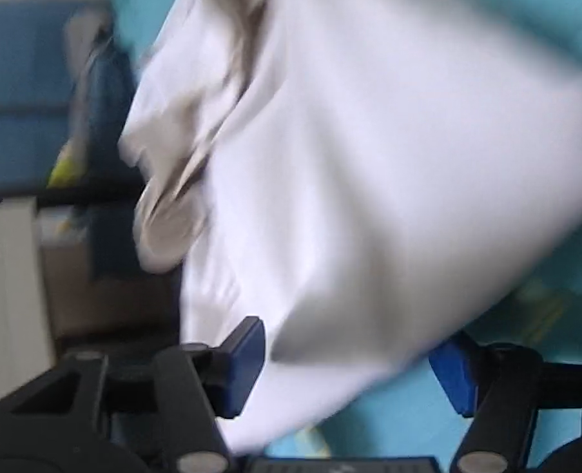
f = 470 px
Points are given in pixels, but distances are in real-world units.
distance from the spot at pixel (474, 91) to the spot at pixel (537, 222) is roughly four centimetres
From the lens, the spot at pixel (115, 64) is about one hundred centimetres away.
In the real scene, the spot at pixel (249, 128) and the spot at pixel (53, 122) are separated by one hundred forty centimetres, point to point.
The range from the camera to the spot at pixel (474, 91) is twelve centimetres.
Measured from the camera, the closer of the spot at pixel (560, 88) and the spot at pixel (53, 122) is the spot at pixel (560, 88).
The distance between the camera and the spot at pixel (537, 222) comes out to eleven centimetres.
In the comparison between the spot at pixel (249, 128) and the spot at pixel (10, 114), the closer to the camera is the spot at pixel (249, 128).
